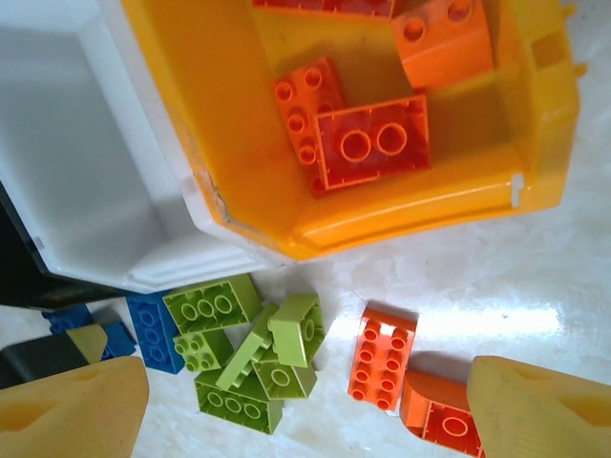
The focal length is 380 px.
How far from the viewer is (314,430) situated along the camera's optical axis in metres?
0.284

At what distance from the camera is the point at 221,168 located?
14.6cm

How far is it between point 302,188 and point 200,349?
0.150 meters

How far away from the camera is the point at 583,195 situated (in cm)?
16.5

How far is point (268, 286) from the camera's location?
25.1 cm

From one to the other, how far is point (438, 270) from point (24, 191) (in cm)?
22.0

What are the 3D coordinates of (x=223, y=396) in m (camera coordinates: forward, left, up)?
(0.280, 0.061, -0.122)

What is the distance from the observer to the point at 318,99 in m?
0.179

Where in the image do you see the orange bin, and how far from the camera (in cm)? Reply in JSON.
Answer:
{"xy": [240, 114], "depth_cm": 16.1}

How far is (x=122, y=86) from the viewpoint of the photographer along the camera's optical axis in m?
0.236

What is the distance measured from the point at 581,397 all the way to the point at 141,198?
0.247m

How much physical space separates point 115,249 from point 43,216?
4.3 cm

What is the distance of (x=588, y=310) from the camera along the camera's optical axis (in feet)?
0.593

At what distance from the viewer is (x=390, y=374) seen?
227mm

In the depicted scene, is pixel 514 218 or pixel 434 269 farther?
pixel 434 269

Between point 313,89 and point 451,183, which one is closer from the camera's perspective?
point 451,183

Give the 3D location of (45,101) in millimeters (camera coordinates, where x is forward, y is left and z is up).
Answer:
(207, 145, 73)

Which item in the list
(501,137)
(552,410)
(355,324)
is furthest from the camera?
(355,324)
